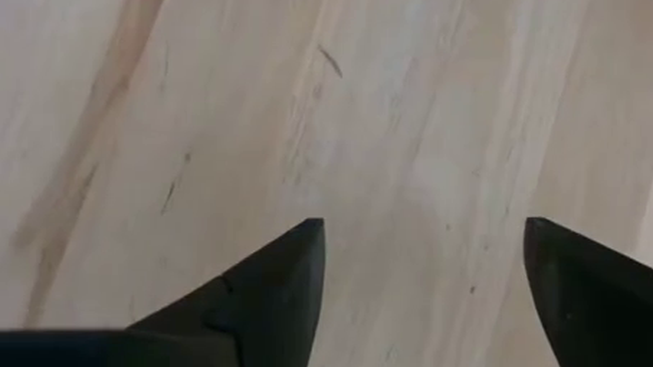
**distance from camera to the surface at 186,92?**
That's 5.9in.

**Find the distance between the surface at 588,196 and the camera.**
6.5in or so.

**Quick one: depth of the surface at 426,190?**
That's 6.2in.

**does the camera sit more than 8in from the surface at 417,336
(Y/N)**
N

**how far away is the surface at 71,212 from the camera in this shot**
Somewhere near 5.8in.

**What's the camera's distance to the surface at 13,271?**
Estimated at 5.7in.

